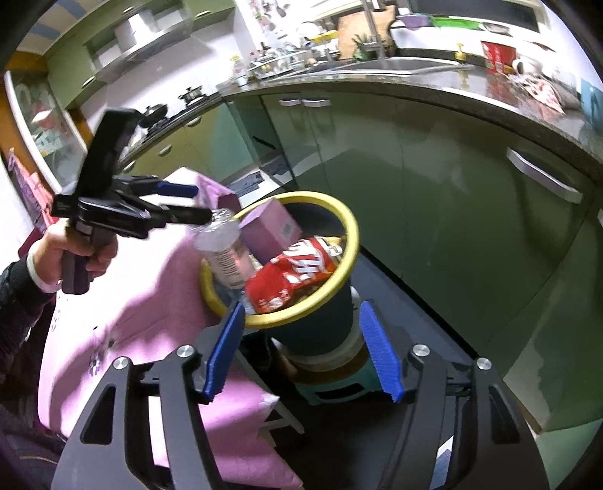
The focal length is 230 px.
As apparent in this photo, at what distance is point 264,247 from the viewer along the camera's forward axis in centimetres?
33.2

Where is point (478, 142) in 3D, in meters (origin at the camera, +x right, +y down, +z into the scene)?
(0.296, -0.176, 0.268)

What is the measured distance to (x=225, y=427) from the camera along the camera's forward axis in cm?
17.2

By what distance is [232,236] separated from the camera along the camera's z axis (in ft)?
0.869

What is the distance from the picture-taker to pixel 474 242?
0.404 m

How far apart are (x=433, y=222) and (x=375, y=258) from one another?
21.34 inches

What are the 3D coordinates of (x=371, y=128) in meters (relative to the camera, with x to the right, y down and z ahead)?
(0.178, -0.298, 0.501)

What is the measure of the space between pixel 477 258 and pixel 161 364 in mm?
577

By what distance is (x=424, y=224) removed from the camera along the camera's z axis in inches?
21.34

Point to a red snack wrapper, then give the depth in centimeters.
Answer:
[298, 269], 25.6 centimeters

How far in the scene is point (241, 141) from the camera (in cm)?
183.1

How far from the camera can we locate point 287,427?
26.16 inches

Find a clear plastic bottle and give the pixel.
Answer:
(222, 245)

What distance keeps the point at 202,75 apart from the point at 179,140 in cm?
86.5

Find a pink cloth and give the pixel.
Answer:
(124,313)

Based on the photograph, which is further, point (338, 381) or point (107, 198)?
point (338, 381)

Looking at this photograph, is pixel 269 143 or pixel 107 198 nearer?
pixel 107 198

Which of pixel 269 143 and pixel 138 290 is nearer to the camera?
pixel 138 290

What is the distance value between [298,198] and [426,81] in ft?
1.143

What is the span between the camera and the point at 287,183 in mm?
1506
